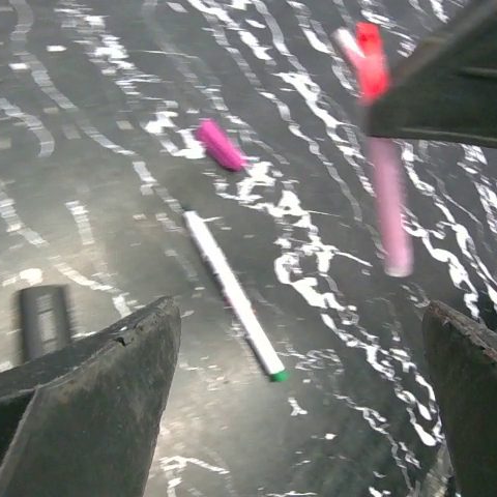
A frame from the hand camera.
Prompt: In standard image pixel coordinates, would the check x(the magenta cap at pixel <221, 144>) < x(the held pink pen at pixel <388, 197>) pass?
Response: Yes.

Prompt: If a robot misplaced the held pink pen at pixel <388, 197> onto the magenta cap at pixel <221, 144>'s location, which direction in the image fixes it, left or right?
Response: Right.

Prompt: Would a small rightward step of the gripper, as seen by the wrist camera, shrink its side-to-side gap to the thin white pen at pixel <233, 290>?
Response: No.

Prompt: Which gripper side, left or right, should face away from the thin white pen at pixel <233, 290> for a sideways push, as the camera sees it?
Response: Right.

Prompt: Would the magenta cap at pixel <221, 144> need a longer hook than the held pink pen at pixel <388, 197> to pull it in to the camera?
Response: Yes.

